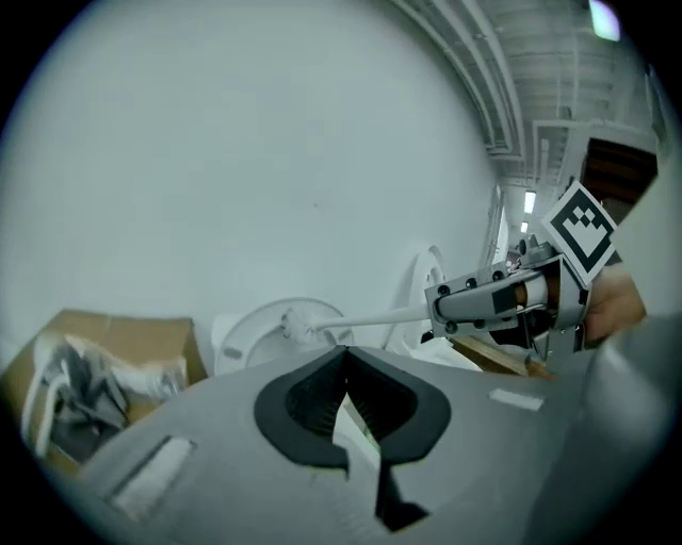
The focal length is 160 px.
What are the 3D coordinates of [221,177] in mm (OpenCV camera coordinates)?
(-331, -253, 339)

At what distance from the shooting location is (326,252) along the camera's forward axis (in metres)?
0.580

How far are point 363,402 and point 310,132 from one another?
0.642m

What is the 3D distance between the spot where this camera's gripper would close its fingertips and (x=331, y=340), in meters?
0.310

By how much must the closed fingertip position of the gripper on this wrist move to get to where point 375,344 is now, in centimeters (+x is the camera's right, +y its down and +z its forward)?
(19.6, 40.8, 81.5)

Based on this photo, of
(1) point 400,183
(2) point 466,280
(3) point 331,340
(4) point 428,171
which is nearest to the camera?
(2) point 466,280

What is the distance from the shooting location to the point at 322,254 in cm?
57.4

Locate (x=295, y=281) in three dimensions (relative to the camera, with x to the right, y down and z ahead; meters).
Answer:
(-0.163, 0.041, 0.544)

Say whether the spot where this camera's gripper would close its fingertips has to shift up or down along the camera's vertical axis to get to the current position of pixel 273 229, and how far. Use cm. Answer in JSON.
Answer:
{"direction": "up", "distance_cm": 17.8}

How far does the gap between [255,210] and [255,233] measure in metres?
0.069

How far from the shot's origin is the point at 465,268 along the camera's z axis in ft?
5.127

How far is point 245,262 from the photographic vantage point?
440 millimetres

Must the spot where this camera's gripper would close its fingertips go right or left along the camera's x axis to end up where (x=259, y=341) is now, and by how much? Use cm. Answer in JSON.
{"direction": "left", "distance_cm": 17.8}

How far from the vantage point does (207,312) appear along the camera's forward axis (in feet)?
1.325

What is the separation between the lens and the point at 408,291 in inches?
37.47

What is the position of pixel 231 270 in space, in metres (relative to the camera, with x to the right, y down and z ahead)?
(-0.330, 0.003, 0.423)

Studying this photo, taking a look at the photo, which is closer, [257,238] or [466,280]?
[466,280]

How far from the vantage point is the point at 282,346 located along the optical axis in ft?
1.085

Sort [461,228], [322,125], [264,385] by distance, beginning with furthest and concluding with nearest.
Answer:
[461,228], [322,125], [264,385]

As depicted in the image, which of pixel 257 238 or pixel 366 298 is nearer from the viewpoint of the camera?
pixel 257 238

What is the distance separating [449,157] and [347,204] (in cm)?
95.3

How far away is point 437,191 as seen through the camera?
86.4 cm

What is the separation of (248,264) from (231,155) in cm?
32.0

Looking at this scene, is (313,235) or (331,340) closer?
(331,340)

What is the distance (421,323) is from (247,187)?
897 millimetres

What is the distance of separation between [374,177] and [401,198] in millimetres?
191

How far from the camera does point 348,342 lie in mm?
417
